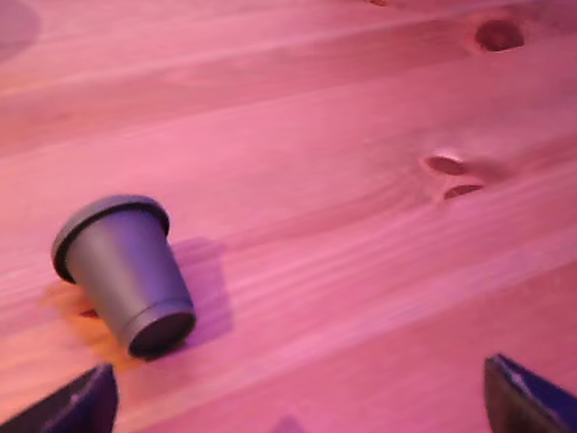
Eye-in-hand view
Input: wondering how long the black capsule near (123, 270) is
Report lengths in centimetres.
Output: It comes to about 4.7 cm.
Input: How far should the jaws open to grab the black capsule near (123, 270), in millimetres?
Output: Around 28 mm across.
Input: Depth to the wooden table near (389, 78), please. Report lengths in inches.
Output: About 13.8 in.
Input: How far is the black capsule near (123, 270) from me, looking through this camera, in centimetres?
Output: 19.5 cm, roughly.
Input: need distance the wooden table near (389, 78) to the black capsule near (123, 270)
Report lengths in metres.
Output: Close to 0.204 m.
